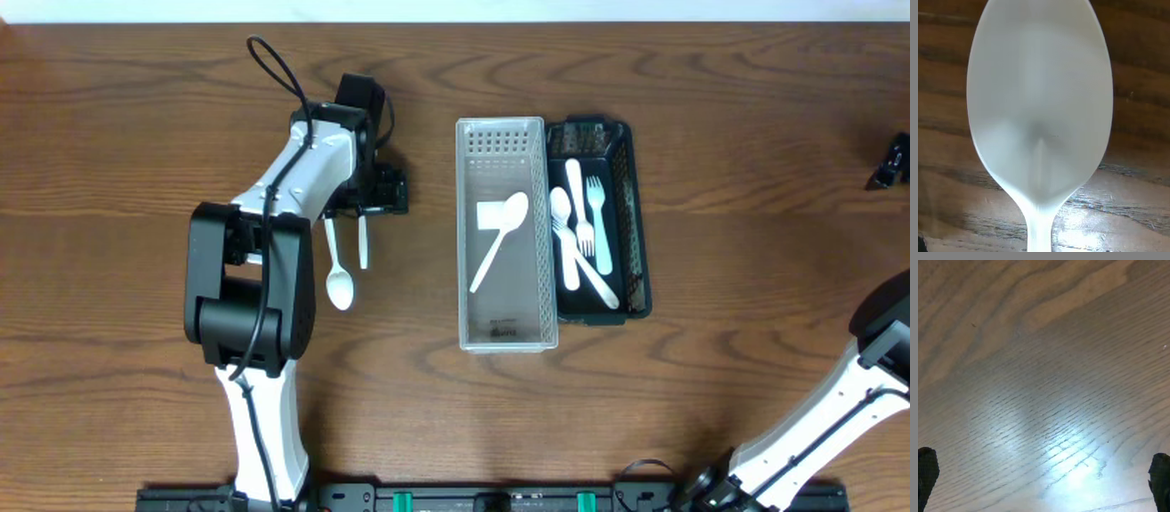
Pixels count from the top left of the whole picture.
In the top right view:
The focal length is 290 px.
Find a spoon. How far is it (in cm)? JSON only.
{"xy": [1039, 105], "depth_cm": 8.0}
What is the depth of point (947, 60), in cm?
8.1
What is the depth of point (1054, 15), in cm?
6.9
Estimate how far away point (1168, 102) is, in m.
0.08
